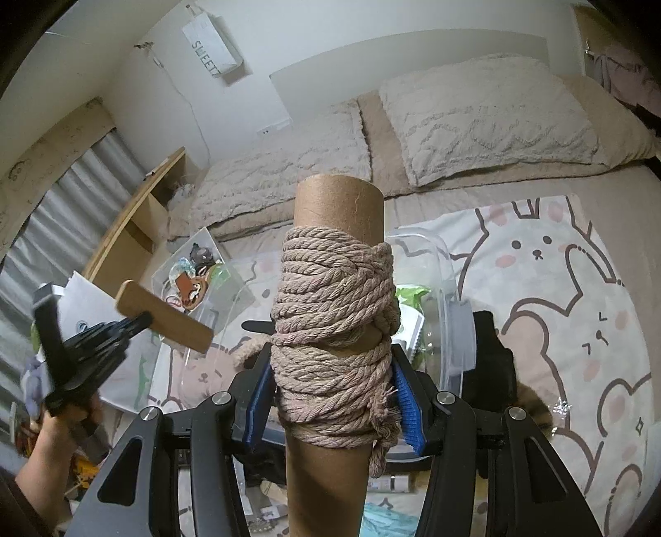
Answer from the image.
Compute the depth of the container near (448, 285) in camera coordinates.
Answer: Estimated at 25.4 cm.
